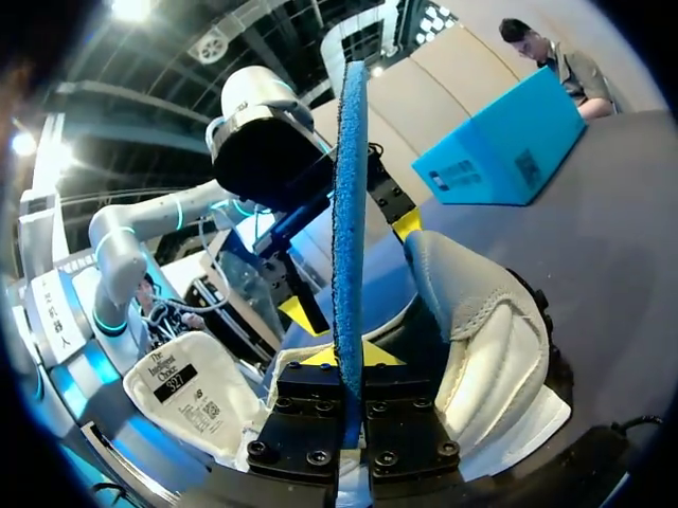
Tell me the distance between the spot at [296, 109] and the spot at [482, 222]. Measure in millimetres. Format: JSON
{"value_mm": 311}
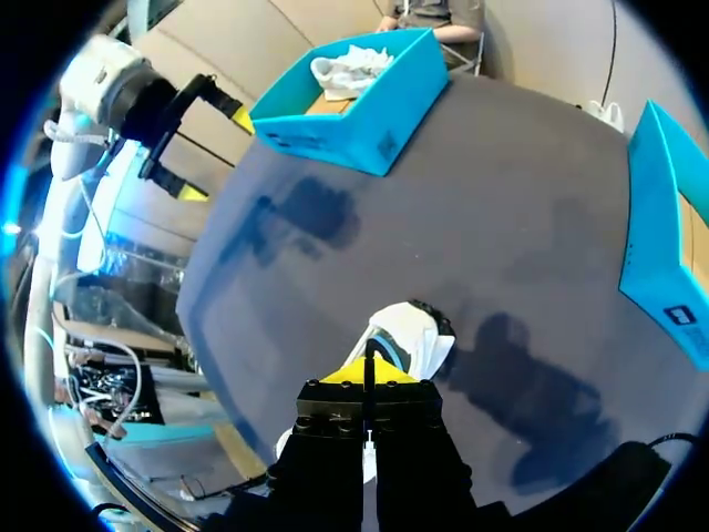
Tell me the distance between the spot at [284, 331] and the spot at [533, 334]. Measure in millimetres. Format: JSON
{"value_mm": 390}
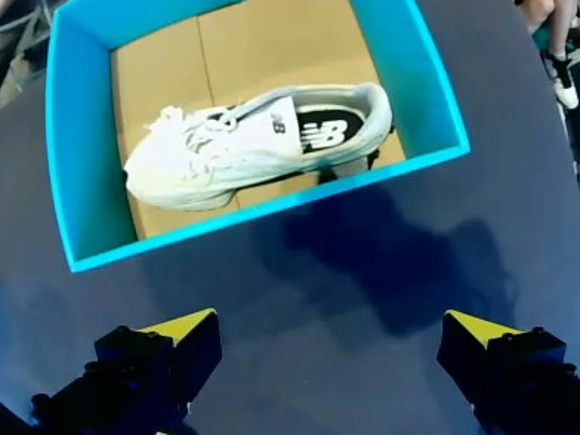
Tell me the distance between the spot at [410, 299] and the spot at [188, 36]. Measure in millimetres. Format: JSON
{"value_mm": 459}
